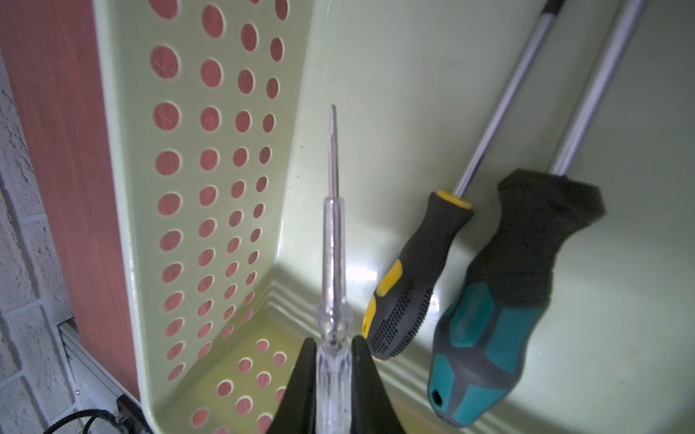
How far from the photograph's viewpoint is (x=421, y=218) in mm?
115

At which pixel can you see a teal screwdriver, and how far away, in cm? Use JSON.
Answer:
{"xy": [489, 338], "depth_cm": 9.3}

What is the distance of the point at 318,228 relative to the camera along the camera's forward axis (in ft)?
0.47

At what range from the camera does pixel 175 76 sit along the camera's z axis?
3.03 inches

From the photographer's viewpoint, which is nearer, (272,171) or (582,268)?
(582,268)

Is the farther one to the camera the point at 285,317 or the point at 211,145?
the point at 285,317

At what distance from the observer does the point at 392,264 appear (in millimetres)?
128

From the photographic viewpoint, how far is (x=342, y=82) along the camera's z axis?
114 millimetres

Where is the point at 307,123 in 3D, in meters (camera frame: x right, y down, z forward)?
(-0.015, -0.043, 0.127)

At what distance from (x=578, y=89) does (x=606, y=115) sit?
0.01m

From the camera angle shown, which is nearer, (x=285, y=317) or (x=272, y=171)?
(x=272, y=171)

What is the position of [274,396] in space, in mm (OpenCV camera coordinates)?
(-36, 103, 145)

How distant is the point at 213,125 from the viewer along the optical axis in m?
0.09

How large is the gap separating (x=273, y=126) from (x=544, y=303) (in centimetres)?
12.9

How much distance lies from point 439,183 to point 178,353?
145 millimetres

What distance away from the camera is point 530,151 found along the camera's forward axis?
0.297ft

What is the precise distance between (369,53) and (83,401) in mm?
818

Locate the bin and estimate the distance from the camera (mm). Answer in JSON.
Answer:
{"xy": [124, 188], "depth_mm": 76}

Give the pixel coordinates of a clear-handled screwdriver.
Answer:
(333, 263)

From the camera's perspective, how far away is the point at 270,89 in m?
0.11
